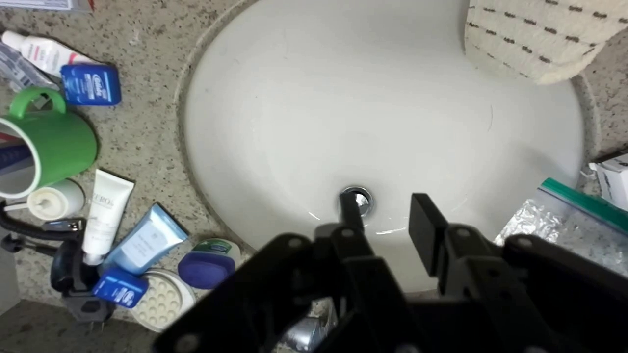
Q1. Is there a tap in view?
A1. Yep.

